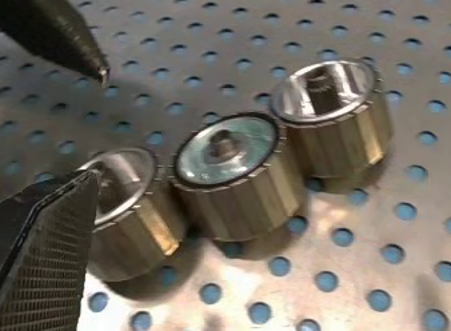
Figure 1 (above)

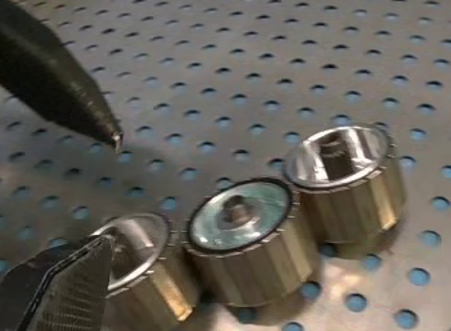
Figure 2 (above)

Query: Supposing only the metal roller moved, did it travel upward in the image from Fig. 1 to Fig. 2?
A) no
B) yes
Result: A) no
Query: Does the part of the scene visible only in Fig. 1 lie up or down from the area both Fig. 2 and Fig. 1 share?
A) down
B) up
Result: A) down
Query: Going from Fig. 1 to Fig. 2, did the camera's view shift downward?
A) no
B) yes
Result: A) no
